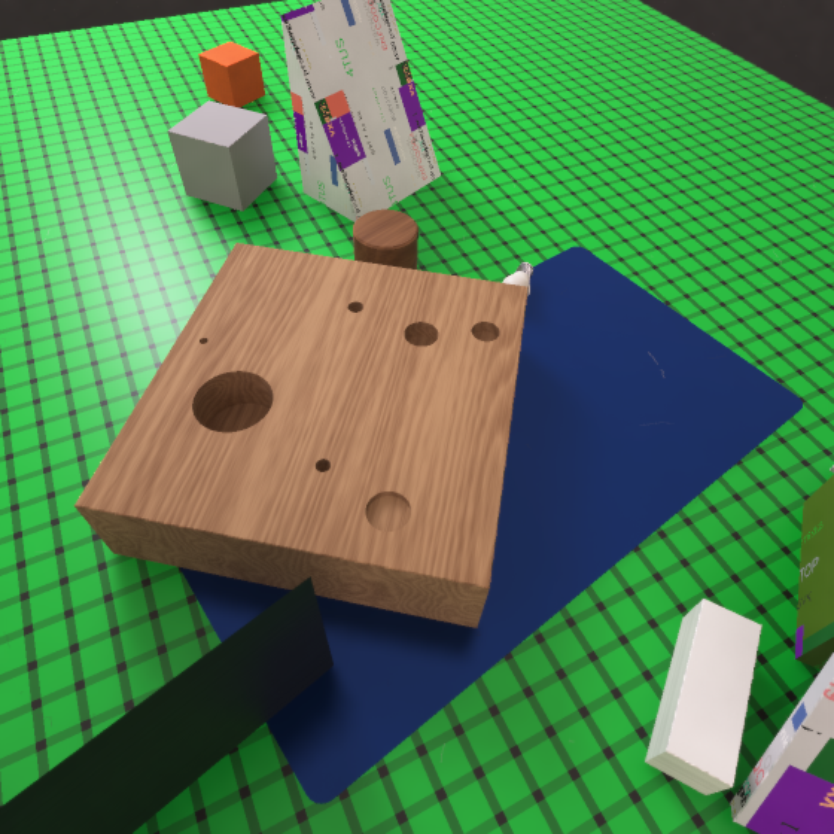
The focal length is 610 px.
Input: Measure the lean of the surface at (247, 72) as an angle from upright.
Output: 0°
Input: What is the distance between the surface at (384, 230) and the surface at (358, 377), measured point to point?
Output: 14.8 centimetres
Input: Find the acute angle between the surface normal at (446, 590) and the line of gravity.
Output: 90°
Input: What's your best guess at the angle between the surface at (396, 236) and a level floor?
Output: 1°
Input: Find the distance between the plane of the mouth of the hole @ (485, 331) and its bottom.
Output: 0.7 centimetres
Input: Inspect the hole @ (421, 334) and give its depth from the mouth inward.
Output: 1.1 centimetres
